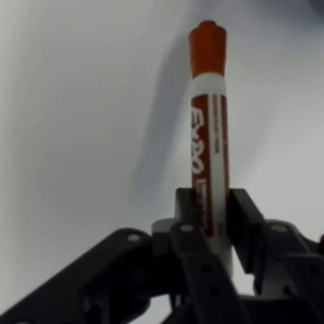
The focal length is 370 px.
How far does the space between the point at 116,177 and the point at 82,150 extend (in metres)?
0.031

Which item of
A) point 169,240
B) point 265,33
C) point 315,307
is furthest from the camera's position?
point 265,33

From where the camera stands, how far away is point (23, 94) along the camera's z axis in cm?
24.6

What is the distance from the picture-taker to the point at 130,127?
0.800 ft

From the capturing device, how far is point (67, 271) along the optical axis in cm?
10.1

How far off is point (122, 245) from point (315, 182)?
0.167m

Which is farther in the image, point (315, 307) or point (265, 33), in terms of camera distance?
point (265, 33)

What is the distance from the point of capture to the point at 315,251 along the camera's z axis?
0.405 ft

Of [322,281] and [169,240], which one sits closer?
[322,281]

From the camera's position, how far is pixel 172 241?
120 millimetres

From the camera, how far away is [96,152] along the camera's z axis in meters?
0.255

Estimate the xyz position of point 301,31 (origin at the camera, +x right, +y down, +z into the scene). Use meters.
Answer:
(0.075, -0.070, 0.206)

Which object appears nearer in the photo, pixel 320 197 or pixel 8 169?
pixel 320 197

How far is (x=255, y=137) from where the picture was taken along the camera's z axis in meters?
0.233

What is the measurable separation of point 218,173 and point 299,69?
0.303 feet

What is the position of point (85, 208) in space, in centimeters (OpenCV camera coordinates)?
(-5.9, 3.6, 27.7)

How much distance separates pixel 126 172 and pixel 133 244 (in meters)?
0.146

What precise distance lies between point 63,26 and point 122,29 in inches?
1.47

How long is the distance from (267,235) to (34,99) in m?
0.185

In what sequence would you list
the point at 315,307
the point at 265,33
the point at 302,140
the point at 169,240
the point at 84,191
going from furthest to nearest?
1. the point at 84,191
2. the point at 302,140
3. the point at 265,33
4. the point at 169,240
5. the point at 315,307

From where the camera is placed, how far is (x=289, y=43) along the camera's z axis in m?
0.209

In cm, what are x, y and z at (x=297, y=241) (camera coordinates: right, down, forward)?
(4.4, 2.6, 12.2)

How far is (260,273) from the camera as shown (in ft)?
0.424
